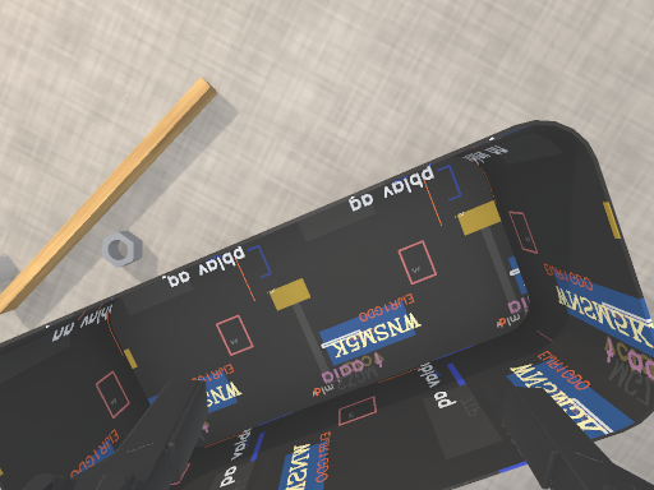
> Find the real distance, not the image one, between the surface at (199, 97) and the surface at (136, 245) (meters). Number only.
0.129
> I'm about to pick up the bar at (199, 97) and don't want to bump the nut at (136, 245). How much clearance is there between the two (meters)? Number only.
0.018
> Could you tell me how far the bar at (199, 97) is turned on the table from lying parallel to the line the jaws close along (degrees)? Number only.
45
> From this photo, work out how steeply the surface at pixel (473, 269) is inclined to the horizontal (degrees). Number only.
0
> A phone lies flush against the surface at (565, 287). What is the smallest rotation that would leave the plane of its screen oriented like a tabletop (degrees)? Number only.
90
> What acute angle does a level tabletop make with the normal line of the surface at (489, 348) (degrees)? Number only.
0
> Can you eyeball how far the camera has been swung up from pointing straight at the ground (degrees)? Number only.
8
